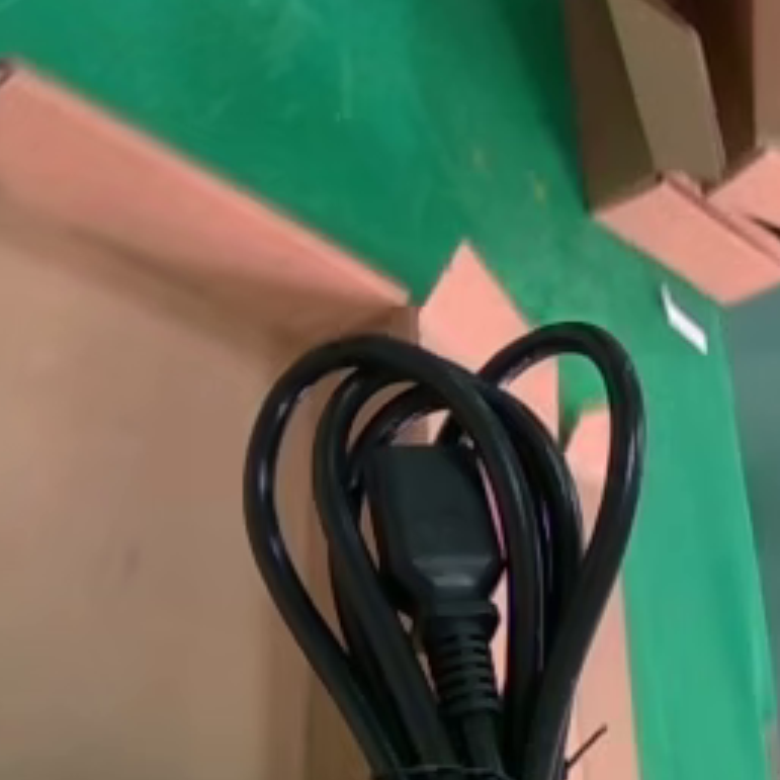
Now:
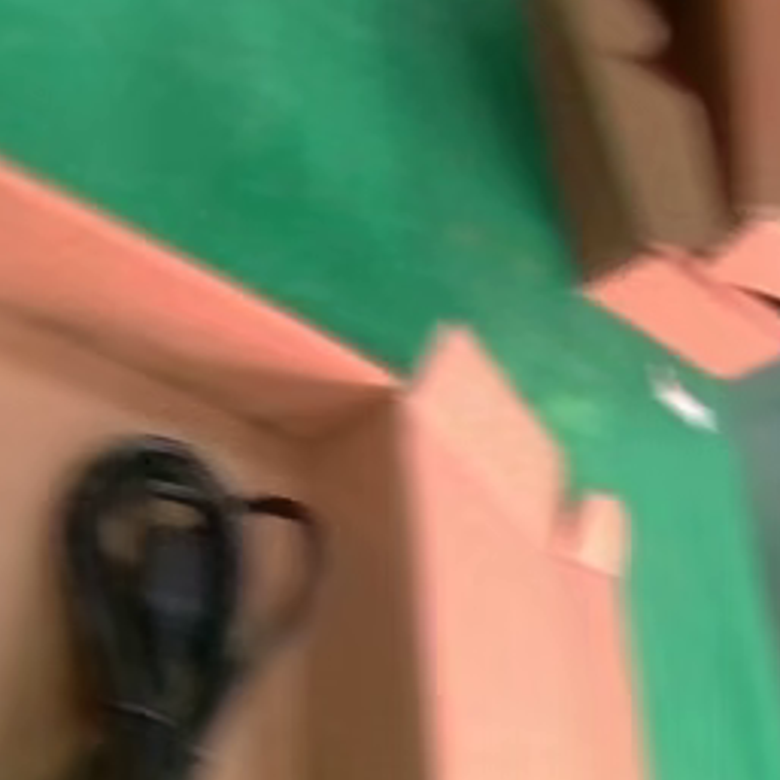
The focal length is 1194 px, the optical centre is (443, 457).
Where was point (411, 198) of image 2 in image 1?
[429, 121]
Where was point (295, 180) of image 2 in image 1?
[319, 102]
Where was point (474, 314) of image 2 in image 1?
[485, 234]
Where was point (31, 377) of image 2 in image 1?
[75, 283]
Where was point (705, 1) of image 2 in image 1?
out of view
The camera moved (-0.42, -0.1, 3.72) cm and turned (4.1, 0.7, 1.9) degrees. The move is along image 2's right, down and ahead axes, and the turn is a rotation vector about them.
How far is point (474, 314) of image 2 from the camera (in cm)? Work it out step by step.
Same point in image 1: (485, 234)
Lens distortion: small
With the camera's turn undone = (485, 234) rotated by (-4.1, -0.7, -1.9) degrees = (464, 320)
Parallax in x = 464 - 474 = -10 px
Pixels from centre = 464 - 443 = 21 px
Depth = (focal length × move right - pixels from centre × move ahead) / parallax = (1194 × (-0.42) - 21 × 3.72) / (-10) = (-501.48 - 78.12) / (-10) = -579.6 / (-10) = 58.0 cm
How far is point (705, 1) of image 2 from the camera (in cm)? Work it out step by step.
Same point in image 1: out of view, so can't triangulate
Depth ≈ 60.1 cm
